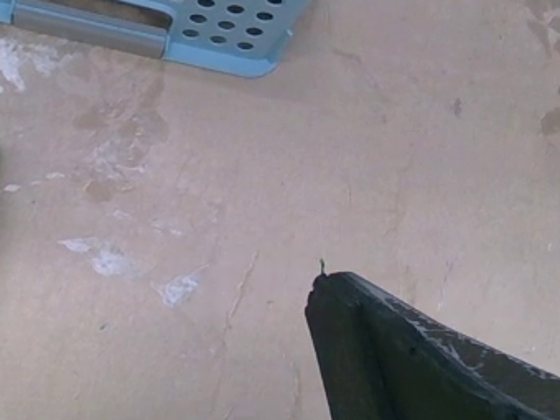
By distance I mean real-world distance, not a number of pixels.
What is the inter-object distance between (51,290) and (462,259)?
0.713 feet

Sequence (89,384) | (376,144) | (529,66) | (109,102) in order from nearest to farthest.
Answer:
(89,384), (109,102), (376,144), (529,66)

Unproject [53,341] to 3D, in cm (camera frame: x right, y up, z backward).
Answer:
(-10.7, -6.2, -32.4)

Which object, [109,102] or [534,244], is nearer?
[109,102]

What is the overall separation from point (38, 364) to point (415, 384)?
25.4cm

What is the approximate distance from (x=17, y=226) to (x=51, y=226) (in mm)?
17

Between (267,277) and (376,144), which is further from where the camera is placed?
(376,144)

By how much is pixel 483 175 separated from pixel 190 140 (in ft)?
0.547

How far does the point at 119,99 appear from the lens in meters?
0.357

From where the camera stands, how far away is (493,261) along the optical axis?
0.410 metres

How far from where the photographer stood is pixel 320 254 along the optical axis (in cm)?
37.7

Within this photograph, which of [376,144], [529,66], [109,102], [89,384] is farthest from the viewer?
[529,66]

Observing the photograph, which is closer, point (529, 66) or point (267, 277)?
point (267, 277)

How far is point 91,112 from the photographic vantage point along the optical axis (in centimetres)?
35.0

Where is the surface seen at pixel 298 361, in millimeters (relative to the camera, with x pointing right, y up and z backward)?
(7, -75, -363)

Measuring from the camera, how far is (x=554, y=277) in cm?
42.1

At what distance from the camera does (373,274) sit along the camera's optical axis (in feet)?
1.264

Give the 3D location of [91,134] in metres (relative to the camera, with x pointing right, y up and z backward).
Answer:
(-0.096, 0.038, -0.348)

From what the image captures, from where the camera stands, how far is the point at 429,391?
10.4cm

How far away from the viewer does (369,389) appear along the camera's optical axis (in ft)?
0.415

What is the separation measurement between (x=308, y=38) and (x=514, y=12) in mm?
135

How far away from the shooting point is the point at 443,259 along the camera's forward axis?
40.0 cm

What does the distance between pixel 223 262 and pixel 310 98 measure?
10.4cm
